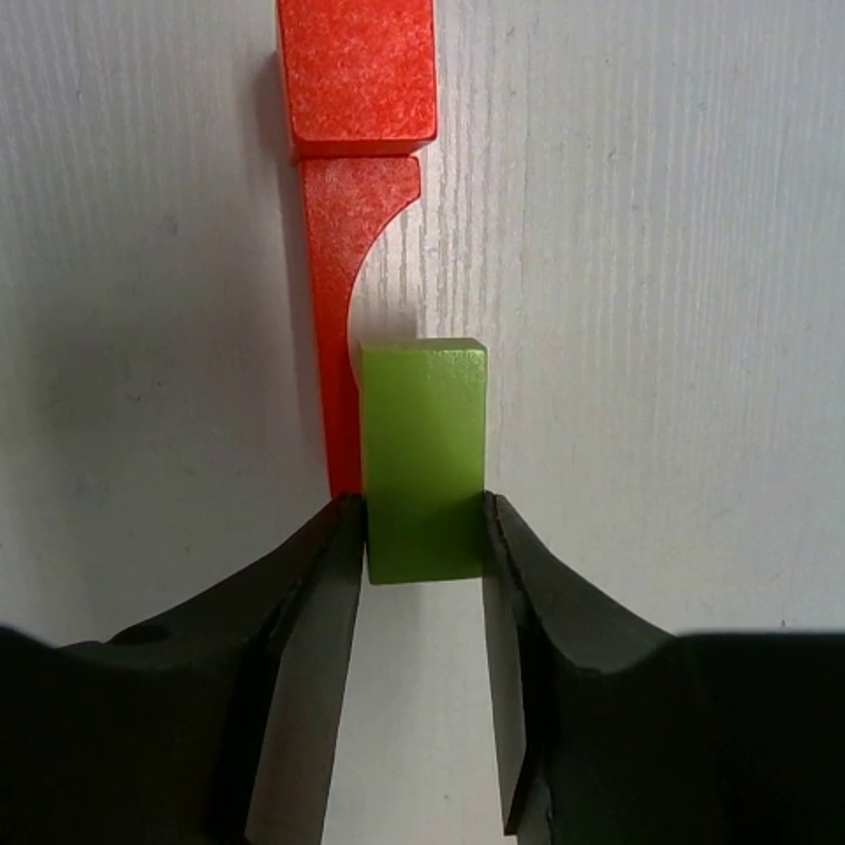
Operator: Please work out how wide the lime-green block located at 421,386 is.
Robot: 1.0 inches
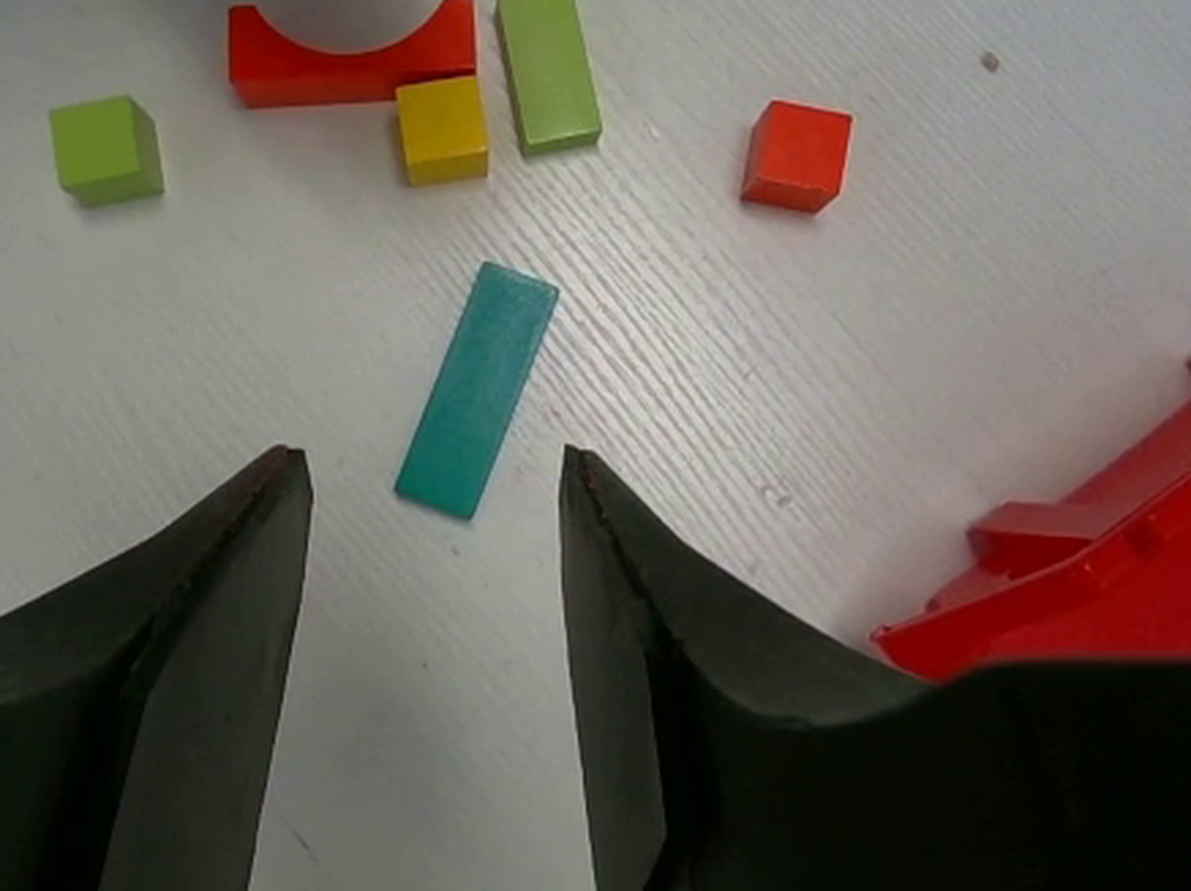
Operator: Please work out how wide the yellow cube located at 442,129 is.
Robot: 1.0 inches
